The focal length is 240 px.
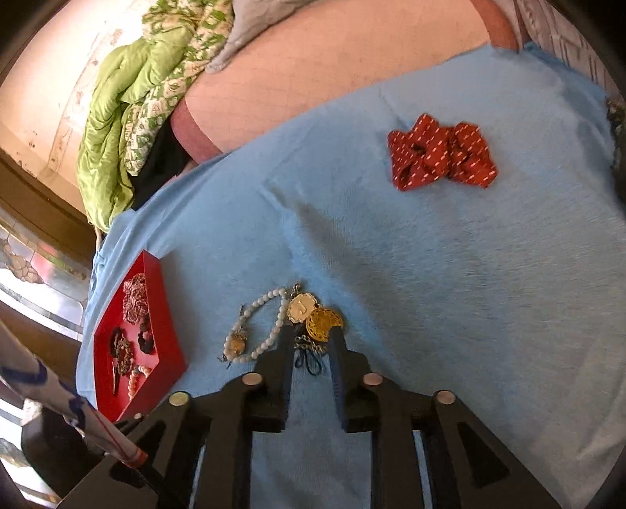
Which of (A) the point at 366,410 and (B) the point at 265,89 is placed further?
(B) the point at 265,89

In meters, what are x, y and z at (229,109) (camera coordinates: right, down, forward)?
(-0.156, -0.313, 0.374)

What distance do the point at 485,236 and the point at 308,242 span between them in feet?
0.462

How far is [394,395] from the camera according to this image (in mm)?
66

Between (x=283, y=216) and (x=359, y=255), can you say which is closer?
(x=359, y=255)

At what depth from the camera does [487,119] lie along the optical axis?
0.160m

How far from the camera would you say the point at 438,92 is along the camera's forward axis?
21.3cm

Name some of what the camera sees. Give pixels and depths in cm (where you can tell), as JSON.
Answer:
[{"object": "white pendant", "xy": [300, 307], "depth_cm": 18.0}, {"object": "chain", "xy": [311, 349]}, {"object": "tray", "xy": [172, 352], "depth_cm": 21.7}, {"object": "green quilt", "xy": [117, 137]}, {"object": "red dotted scrunchie", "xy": [442, 157], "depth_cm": 13.8}]

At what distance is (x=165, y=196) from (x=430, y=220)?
0.529 metres

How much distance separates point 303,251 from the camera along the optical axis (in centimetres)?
20.3

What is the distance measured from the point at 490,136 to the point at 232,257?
296mm

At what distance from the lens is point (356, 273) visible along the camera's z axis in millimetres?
169

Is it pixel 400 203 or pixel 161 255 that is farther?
pixel 161 255

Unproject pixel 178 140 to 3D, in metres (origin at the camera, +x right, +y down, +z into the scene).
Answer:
(-0.314, -0.312, 0.456)

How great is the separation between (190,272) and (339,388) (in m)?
0.271

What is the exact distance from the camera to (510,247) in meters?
0.117

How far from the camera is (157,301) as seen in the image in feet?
0.878

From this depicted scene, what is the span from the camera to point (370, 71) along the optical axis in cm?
30.5
